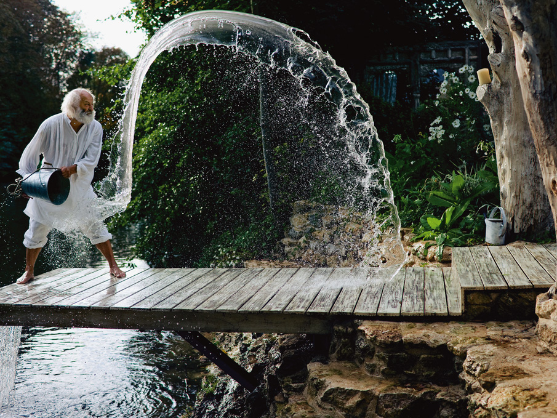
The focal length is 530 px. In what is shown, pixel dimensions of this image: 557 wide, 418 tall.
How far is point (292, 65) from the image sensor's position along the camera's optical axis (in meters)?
6.37

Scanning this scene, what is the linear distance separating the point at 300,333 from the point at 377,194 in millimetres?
4322

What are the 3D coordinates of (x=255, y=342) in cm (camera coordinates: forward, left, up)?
(554, 24, -139)

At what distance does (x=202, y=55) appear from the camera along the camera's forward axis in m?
8.20

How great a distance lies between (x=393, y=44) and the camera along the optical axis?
11.7 meters

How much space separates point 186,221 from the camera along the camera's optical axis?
8.50m

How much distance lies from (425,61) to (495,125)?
22.2 feet

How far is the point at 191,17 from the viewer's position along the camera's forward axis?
5420 millimetres

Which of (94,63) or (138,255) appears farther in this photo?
(94,63)

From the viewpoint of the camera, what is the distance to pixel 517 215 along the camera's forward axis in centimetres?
491

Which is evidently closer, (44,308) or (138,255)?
(44,308)

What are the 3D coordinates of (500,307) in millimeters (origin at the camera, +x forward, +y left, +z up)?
(3411, -1419, -631)

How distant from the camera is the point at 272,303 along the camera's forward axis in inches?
149

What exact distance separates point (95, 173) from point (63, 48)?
18513 millimetres

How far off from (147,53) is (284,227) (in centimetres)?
310

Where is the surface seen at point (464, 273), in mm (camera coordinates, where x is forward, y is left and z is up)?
(3704, -1292, -445)

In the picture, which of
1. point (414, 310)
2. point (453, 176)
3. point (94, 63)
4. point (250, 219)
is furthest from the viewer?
point (94, 63)

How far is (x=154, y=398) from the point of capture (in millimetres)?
4961

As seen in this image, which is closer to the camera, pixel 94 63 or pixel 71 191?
pixel 71 191

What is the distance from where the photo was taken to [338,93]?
26.4 ft

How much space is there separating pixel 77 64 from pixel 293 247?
31359 millimetres

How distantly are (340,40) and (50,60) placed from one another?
26236mm

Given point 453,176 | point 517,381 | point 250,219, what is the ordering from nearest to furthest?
point 517,381, point 453,176, point 250,219
